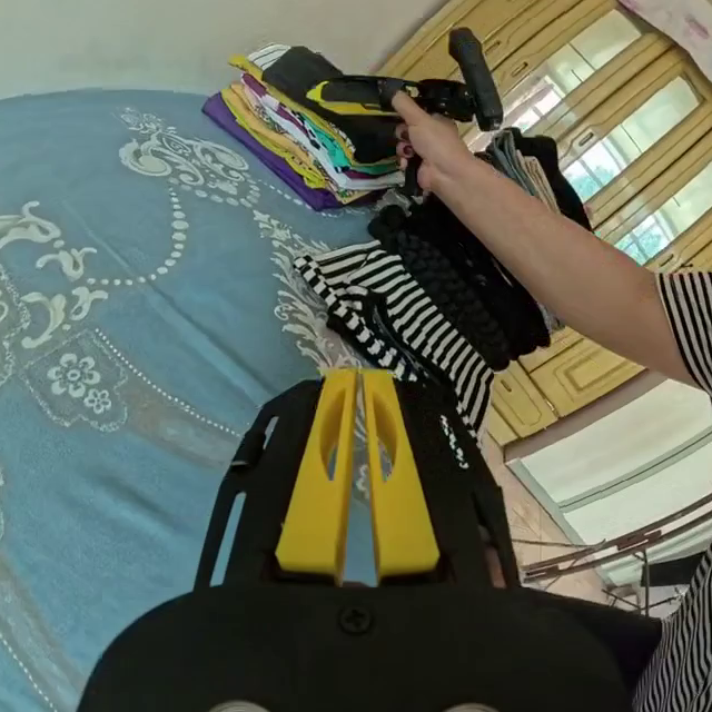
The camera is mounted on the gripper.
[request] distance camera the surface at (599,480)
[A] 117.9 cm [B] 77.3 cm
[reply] A
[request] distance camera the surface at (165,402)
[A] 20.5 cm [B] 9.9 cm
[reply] A
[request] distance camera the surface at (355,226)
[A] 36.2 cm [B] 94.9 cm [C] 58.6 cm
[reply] C
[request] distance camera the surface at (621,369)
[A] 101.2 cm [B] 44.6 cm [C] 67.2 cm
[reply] A
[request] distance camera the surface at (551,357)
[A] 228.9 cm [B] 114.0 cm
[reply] B
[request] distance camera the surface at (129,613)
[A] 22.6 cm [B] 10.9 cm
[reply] B
